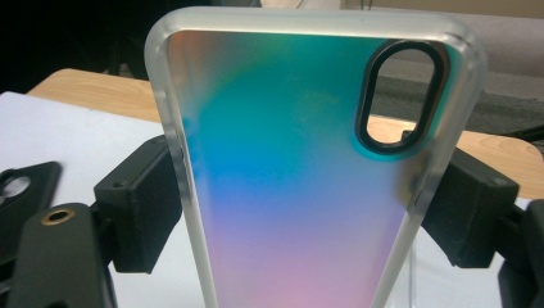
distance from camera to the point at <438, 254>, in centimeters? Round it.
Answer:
Looks like 25cm.
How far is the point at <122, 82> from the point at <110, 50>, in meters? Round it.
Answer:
Close to 1.07m.
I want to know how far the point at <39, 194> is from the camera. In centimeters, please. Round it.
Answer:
Depth: 33cm.
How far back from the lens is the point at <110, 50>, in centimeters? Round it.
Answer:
Approximately 137cm.
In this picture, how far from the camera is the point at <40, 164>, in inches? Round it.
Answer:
Maybe 14in.
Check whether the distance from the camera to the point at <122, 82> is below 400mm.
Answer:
no
